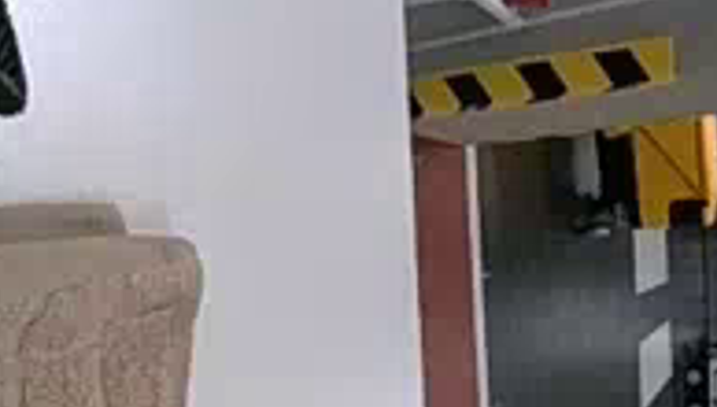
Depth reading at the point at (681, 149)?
~428.3 centimetres
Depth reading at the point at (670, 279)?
~812.0 centimetres
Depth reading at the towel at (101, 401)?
~23.7 centimetres
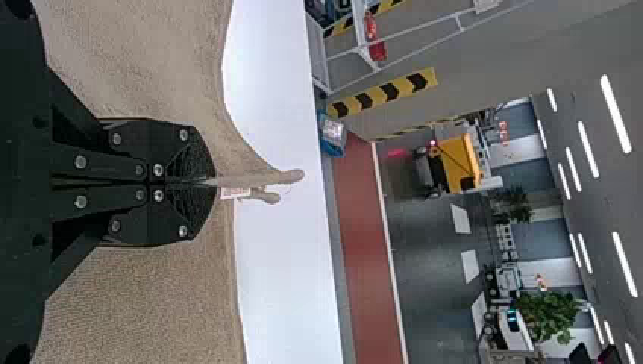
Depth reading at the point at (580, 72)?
~218.7 centimetres
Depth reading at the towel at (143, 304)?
~24.3 centimetres
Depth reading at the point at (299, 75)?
~52.0 centimetres
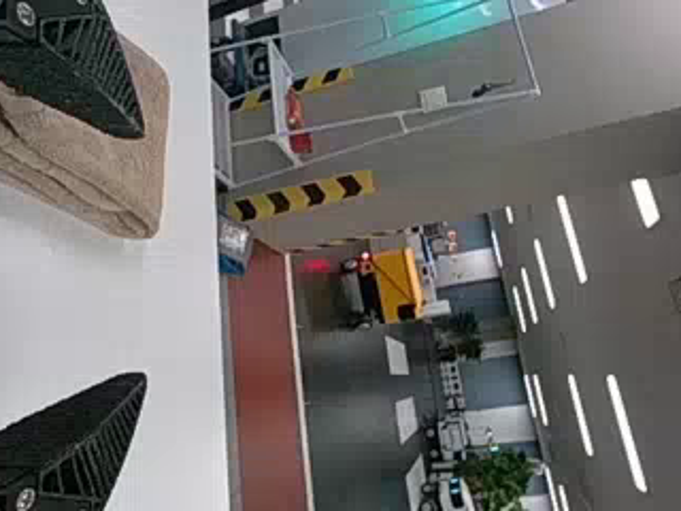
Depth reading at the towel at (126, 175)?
~36.3 centimetres
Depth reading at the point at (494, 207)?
~278.0 centimetres
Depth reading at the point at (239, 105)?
~258.4 centimetres
